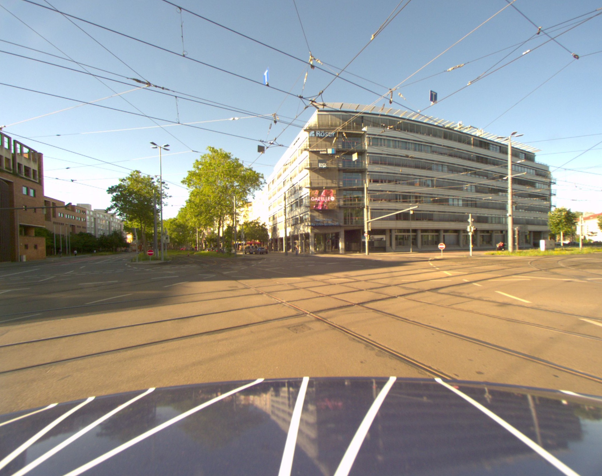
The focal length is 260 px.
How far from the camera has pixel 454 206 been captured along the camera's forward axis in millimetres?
51386

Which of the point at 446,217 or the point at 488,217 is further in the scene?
the point at 488,217

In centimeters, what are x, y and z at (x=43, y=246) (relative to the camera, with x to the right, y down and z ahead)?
(-4775, 169, 4884)

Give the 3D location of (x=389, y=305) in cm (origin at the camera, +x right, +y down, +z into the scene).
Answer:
(265, 200, 750)

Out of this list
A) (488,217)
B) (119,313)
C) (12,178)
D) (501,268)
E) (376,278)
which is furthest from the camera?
(488,217)

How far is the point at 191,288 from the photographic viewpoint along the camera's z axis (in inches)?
419

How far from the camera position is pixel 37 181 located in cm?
4892

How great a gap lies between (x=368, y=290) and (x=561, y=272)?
44.6 feet

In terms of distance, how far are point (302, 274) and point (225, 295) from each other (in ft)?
21.3

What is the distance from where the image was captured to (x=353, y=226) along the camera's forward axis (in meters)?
45.4

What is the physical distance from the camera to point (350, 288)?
10424mm

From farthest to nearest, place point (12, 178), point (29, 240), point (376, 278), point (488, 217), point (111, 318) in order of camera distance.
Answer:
point (488, 217)
point (29, 240)
point (12, 178)
point (376, 278)
point (111, 318)

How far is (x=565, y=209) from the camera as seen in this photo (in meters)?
33.7

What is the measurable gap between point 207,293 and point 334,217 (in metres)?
36.9

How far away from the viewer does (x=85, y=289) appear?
36.9 feet

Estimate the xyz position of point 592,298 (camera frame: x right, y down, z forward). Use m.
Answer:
(9.25, 1.92, 7.84)

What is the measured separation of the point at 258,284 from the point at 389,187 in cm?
3988

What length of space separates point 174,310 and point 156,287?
4.99 m

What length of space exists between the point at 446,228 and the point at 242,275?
155ft

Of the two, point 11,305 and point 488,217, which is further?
point 488,217

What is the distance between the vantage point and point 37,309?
7557 millimetres

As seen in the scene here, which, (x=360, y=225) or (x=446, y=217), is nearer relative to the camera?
(x=360, y=225)

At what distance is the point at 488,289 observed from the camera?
986cm
